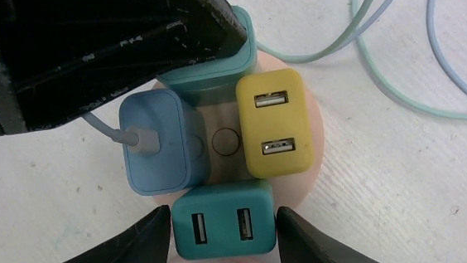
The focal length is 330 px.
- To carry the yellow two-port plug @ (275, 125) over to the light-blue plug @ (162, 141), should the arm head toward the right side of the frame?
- no
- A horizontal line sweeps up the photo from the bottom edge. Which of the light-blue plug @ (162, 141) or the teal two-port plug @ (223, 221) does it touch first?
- the teal two-port plug
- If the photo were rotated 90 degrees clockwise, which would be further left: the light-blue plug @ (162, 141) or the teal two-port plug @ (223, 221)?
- the teal two-port plug
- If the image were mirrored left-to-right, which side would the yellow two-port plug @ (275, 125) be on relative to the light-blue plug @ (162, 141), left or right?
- left
